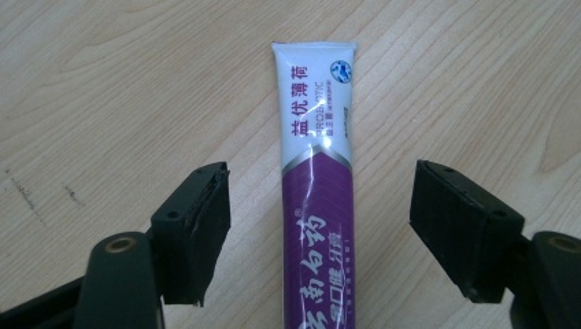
So which is further, the surface at (495, 158) or the surface at (322, 220)? Use a full sentence. Answer: Between the surface at (495, 158) and the surface at (322, 220), the greater distance from the camera belongs to the surface at (495, 158).
So which is further, the surface at (298, 295) or the surface at (54, 222)? Use a full sentence. Answer: Between the surface at (298, 295) and the surface at (54, 222), the greater distance from the camera belongs to the surface at (54, 222).
So which is further, the surface at (50, 43) or the surface at (241, 237)? Use a full sentence. Answer: Between the surface at (50, 43) and the surface at (241, 237), the greater distance from the camera belongs to the surface at (50, 43).
What's the distance from my viewpoint to the surface at (77, 100)? Use a full sentence. Answer: The camera is separated from the surface at (77, 100) by 6.8 inches.
Next, the distance between the surface at (77, 100) and the surface at (54, 222). Use a full sentence. Answer: A straight line from the surface at (77, 100) to the surface at (54, 222) would be 2.8 inches long.
